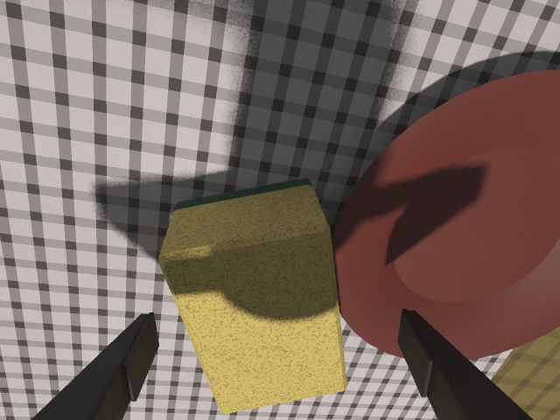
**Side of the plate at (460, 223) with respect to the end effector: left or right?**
The plate at (460, 223)? right.

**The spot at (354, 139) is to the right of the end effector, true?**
yes

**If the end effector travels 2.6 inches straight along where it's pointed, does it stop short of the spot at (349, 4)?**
no

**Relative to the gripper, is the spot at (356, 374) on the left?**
no

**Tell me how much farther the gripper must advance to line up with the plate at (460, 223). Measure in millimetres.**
Around 38 millimetres to go.

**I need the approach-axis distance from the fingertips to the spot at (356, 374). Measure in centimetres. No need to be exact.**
Roughly 5 centimetres ahead of the tips.

